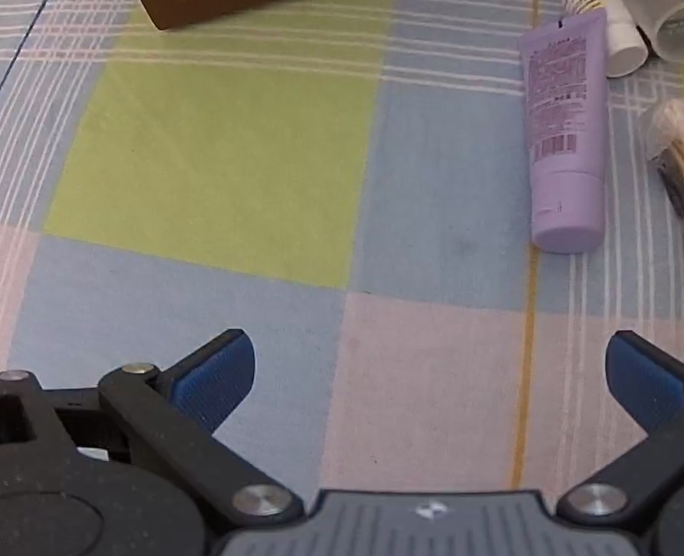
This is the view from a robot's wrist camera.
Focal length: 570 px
**Question:** From the point at 223,61, how far is the point at 149,239, in cm? Return JSON.
**Answer:** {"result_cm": 9.4}

**Question:** Let me know the depth of the point at 444,100. [cm] Return JSON.
**Answer:** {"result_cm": 24.1}

**Question:** From the camera, how far is the point at 223,61, in cm? Return JSON.
**Answer:** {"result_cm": 26.0}

